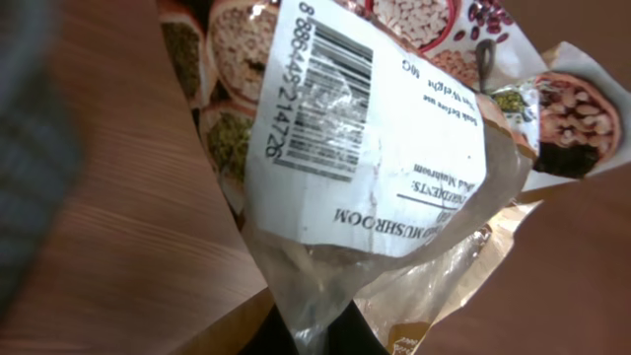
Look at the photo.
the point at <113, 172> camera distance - 45.7 cm
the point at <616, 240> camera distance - 79.6 cm
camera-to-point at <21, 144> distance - 42.6 cm
